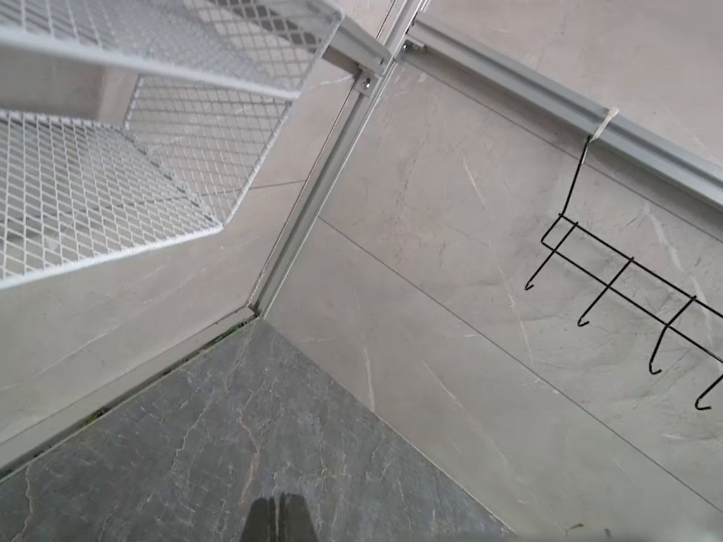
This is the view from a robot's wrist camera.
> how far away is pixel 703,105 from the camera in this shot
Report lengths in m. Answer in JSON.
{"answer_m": 0.562}
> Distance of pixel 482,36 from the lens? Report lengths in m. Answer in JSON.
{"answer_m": 0.603}
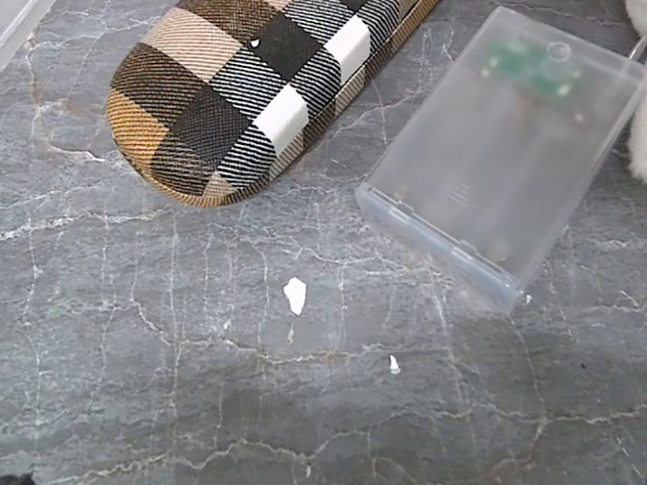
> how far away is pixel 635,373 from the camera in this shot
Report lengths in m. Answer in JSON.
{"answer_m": 0.156}
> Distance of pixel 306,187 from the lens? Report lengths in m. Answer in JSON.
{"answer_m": 0.199}
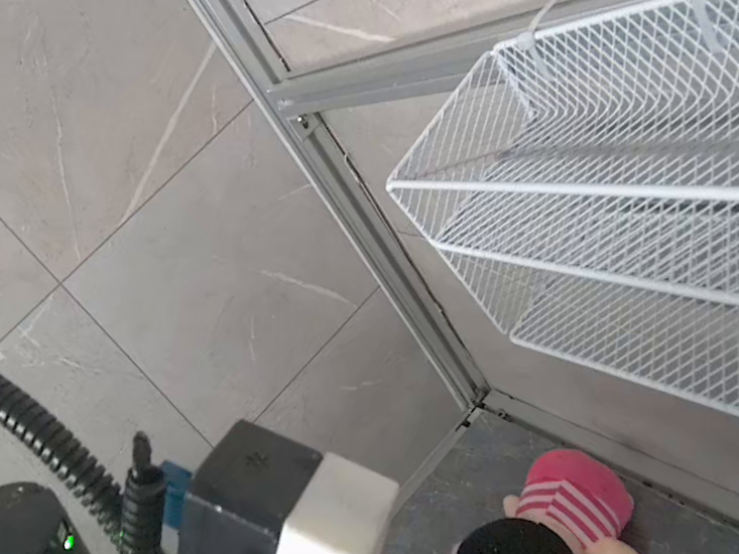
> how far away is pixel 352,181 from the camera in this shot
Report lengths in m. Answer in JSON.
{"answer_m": 0.742}
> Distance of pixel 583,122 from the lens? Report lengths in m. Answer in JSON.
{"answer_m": 0.379}
